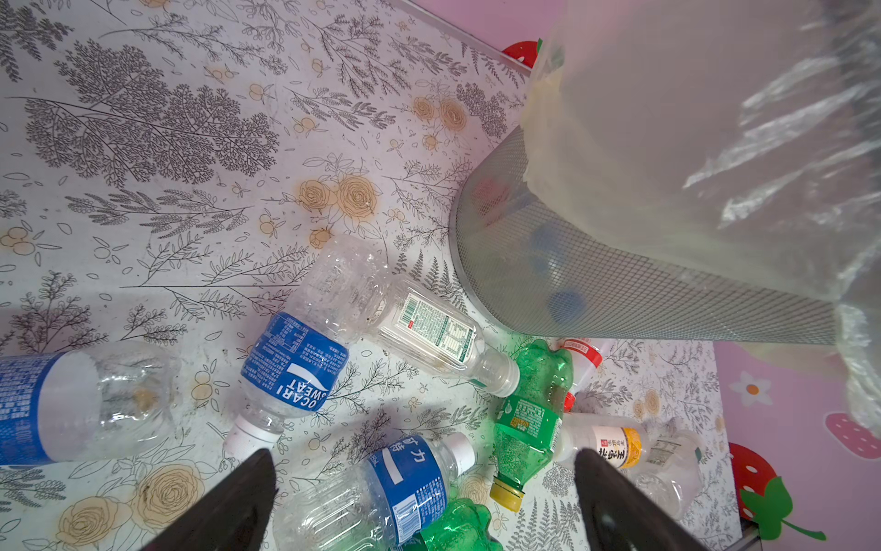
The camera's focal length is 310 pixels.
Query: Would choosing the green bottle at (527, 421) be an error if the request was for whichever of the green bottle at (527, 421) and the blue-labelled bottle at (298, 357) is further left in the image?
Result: yes
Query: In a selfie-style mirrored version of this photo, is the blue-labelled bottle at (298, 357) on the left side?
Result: no
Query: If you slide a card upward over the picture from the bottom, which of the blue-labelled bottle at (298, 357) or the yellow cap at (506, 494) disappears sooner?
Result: the yellow cap
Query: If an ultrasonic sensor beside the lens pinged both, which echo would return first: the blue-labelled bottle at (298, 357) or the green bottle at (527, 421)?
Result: the blue-labelled bottle
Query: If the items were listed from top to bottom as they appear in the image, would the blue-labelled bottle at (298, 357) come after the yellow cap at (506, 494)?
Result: no
